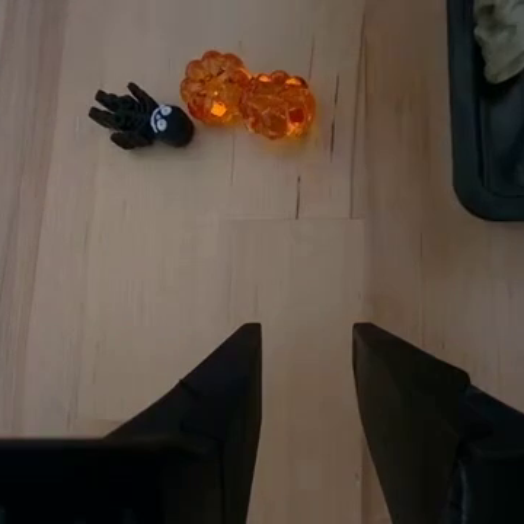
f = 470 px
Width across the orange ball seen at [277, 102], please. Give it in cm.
2.3 cm
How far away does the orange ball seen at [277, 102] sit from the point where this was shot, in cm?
14.2 cm
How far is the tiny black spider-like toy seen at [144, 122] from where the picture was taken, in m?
0.152 m
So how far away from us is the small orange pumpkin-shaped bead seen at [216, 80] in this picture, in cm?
15.0 cm
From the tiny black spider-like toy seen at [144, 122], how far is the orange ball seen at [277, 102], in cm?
4.4 cm
